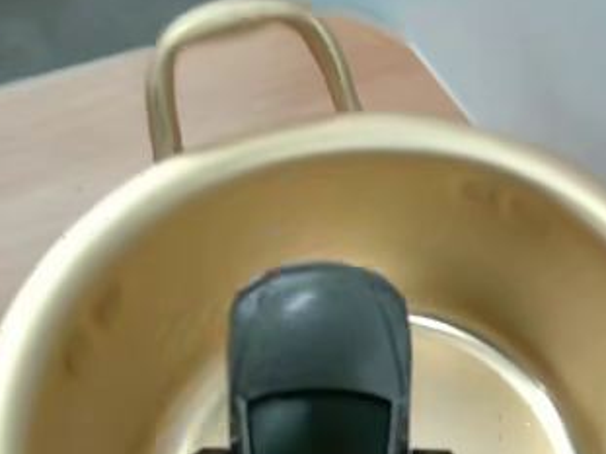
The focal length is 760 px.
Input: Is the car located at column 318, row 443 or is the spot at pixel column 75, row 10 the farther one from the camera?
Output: spot at pixel column 75, row 10
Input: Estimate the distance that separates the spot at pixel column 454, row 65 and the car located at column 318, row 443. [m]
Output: 0.236
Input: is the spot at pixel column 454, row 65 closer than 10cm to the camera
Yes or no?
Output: no
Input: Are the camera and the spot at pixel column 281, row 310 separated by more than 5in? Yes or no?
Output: no
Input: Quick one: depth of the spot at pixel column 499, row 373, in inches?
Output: 8.2
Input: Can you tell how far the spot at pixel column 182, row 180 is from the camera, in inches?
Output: 7.2
